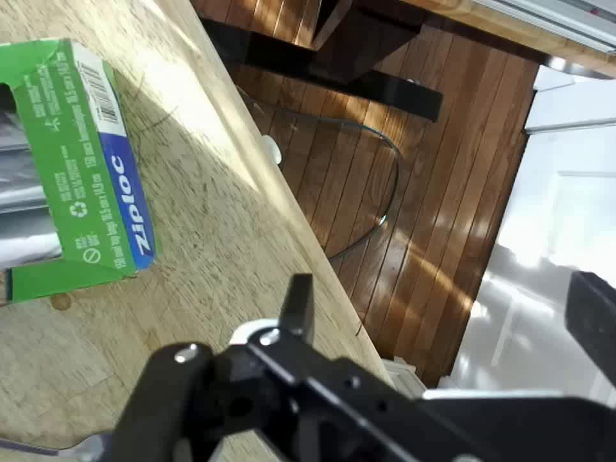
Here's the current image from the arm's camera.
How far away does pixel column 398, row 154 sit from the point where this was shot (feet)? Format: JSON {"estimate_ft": 4.0}
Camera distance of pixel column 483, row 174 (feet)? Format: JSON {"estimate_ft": 4.1}
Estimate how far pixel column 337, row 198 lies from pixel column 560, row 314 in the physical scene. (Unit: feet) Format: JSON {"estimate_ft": 1.9}
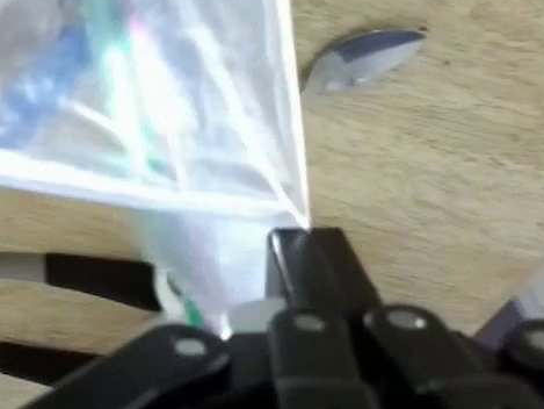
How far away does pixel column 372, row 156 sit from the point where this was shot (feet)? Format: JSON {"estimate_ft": 1.4}
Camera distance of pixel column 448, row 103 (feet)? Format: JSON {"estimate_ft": 1.4}
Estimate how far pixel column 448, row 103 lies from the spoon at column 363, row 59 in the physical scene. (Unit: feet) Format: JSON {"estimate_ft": 0.2}
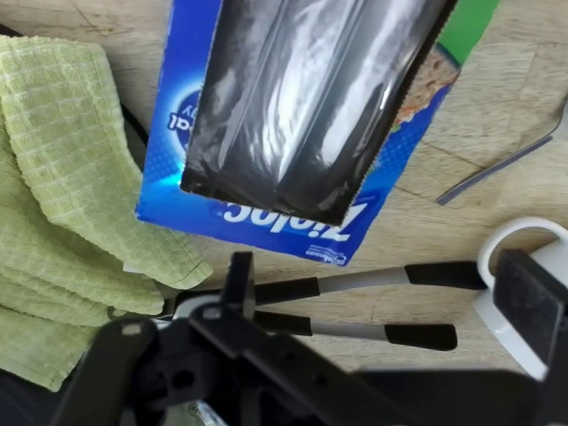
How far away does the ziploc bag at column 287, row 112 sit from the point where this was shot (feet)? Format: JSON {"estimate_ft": 0.7}
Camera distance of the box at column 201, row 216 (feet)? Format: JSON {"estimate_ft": 0.8}
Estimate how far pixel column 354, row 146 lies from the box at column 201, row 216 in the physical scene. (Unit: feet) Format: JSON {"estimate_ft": 0.3}
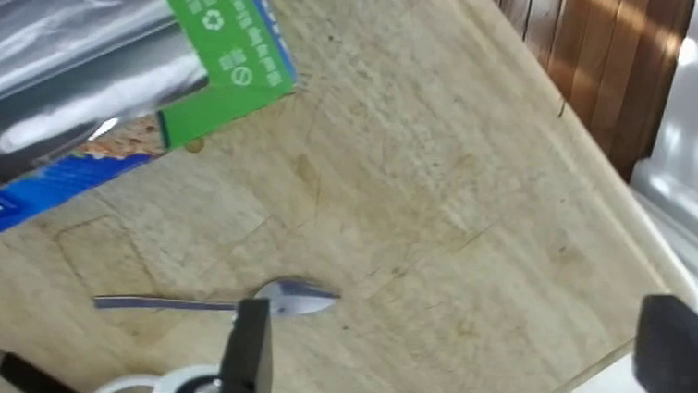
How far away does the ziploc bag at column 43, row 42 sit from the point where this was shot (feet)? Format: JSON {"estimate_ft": 0.9}
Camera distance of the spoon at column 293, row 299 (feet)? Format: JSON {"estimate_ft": 1.4}
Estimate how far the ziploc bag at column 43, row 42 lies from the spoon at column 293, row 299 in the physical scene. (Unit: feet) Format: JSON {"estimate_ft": 0.7}
